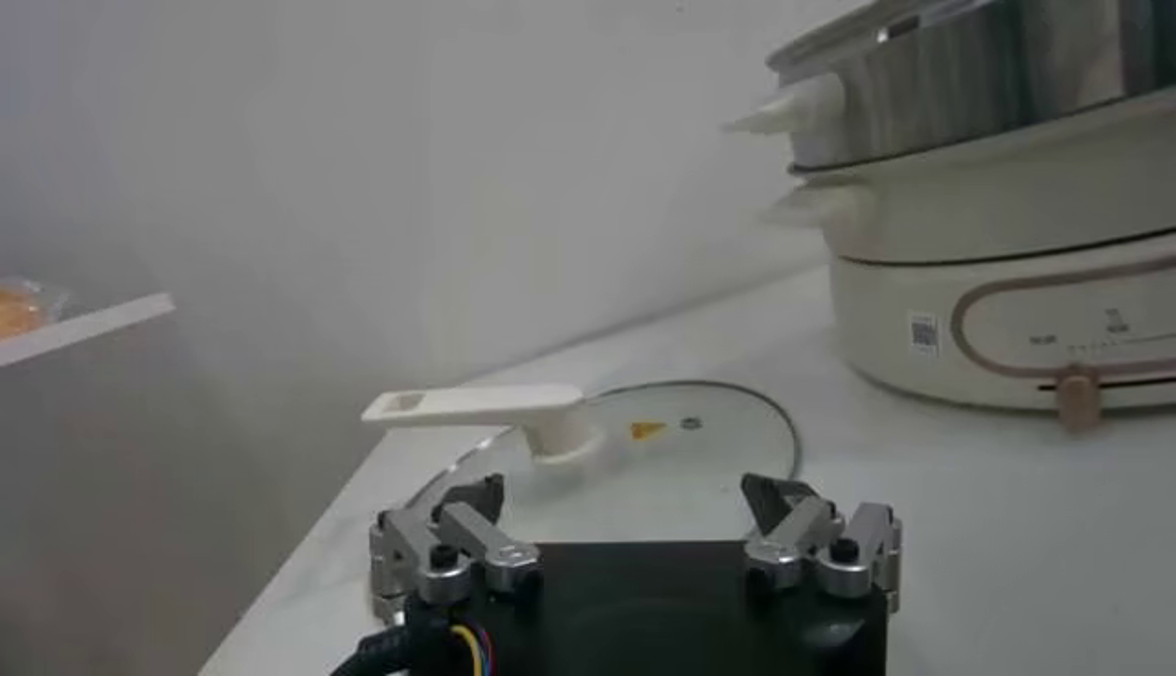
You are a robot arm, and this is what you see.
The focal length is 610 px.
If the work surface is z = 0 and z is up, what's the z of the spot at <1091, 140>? 5.4 in.
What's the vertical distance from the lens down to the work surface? 7.6 in.
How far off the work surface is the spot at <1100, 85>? 6.2 in.
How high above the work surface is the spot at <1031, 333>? 2.2 in.
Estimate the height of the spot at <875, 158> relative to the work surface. 5.9 in.
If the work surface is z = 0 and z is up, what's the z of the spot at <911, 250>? 3.9 in.
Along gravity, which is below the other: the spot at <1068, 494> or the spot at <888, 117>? The spot at <1068, 494>.
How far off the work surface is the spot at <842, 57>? 8.0 in.
